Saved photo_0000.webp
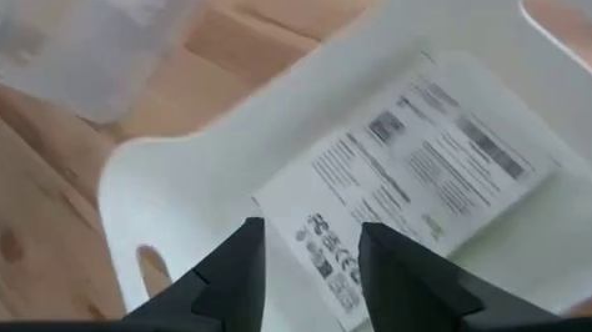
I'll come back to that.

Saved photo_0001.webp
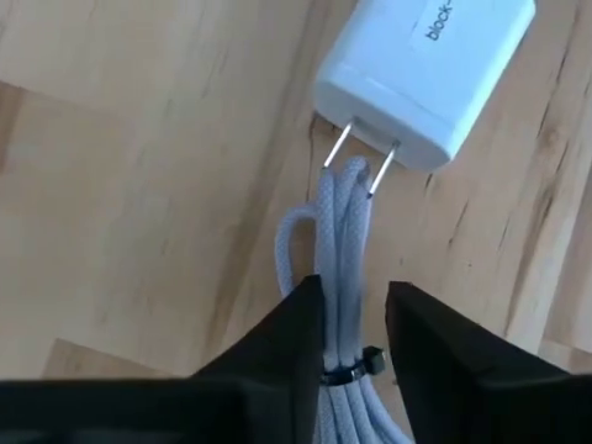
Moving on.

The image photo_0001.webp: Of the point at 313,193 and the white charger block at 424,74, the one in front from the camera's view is the white charger block at 424,74.
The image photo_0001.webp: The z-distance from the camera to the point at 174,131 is 4.6 inches.
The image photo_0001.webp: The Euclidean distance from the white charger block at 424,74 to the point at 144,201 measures 3.2 inches.
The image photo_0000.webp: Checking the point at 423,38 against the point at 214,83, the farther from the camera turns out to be the point at 214,83.
